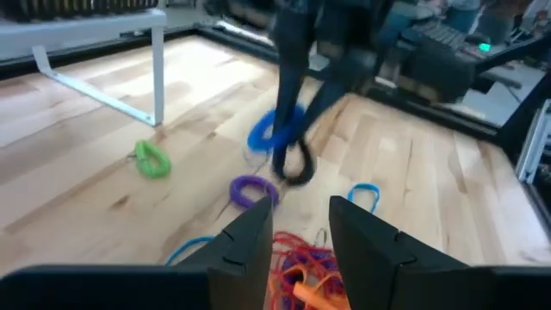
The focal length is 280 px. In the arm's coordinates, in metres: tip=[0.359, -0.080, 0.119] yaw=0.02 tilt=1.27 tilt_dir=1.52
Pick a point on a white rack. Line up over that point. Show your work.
White rack: at (21, 35)
Going straight down, the gripper lands: below the image
Gap right in the image ≈ -0.188 m
Gap up in the image ≈ 0.125 m
Image right, in the arm's axes = (cos(yaw), sin(yaw)) = (cos(0.02), sin(0.02)) = (1.000, 0.020)
Image up, in the arm's axes = (-sin(yaw), cos(yaw)) = (-0.020, 1.000)
Move = gap right × image right + gap up × image up = -0.188 × (1.000, 0.020) + 0.125 × (-0.020, 1.000) = (-0.191, 0.121) m
Goal = tip + move = (0.359, -0.080) + (-0.191, 0.121) = (0.168, 0.041) m
Length of the move = √((-0.191)² + 0.121²) = 0.226 m
Lined up before the move (within 0.02 m)? 0.226 ≥ 0.02, so no
